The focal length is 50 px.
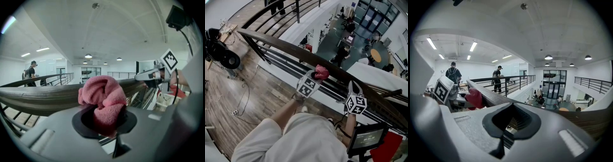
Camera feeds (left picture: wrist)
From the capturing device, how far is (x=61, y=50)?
1.65m

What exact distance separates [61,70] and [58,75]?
579.7 cm

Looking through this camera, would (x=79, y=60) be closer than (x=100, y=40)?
No

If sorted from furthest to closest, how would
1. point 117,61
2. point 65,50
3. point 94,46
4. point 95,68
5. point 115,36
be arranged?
point 95,68 → point 117,61 → point 94,46 → point 115,36 → point 65,50

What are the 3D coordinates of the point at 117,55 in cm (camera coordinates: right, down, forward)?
(214.5, -319.2, 606.3)

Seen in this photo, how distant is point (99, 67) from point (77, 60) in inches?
147.53

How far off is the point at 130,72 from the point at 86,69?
21.107ft

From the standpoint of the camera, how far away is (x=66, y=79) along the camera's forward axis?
3087 millimetres

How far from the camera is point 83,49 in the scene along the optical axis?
14.208 feet

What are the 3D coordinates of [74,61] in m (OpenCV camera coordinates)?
(-3.960, -2.501, 6.122)

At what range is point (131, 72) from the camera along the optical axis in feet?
14.90

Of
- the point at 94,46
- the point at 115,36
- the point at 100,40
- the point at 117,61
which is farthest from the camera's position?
the point at 117,61

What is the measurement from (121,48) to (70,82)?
610.3 cm

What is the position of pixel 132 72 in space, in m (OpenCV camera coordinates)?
(3.307, -0.738, 4.647)

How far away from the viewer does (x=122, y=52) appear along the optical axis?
4.97 m

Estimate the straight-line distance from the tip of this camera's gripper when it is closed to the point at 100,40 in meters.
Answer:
4.46

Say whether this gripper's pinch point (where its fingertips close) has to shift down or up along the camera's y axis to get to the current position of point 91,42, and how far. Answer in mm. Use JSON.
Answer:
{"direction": "up", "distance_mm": 3140}

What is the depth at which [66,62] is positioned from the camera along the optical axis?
343.0cm

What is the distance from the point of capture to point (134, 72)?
4.34 meters

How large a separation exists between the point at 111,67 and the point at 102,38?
526.3 cm

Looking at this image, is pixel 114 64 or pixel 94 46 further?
pixel 114 64

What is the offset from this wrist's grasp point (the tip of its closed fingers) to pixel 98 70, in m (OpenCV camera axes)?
(-0.487, -1.531, 8.501)

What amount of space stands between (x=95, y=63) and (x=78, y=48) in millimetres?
2719

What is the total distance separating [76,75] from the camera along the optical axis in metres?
6.62

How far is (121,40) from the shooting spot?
304.7cm

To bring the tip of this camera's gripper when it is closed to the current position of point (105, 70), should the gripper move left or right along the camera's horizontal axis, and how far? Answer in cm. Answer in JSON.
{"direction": "right", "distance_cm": 62.3}

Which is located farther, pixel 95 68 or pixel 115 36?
pixel 95 68
